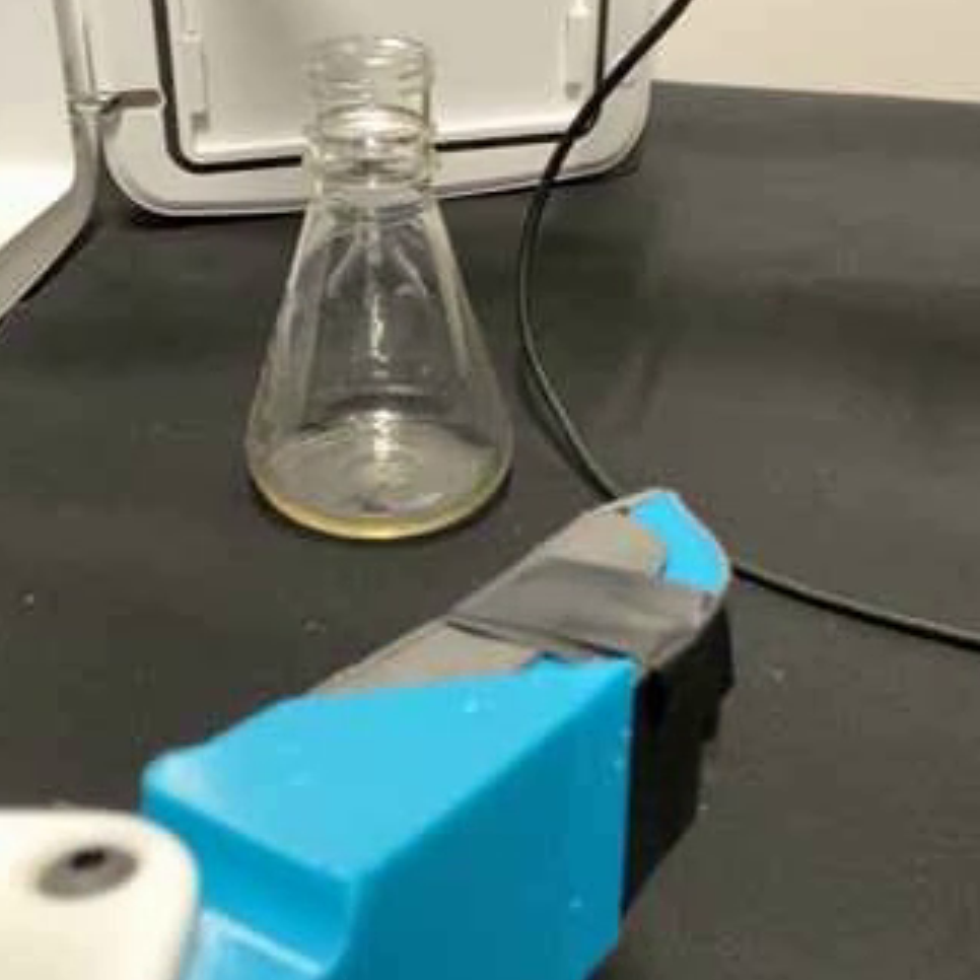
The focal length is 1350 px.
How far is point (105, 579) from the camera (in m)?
0.37
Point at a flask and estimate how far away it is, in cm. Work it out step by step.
Pixel: (381, 433)
Edges: (378, 38), (378, 537)
Size in the image = 537 - 38 = 499 px
Physical size ≈ 13.8 cm
Distance = focal length * physical size / size in the image = 1350 * 13.8 / 499 = 37.3 cm
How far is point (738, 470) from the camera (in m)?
0.43
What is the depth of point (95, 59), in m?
0.58
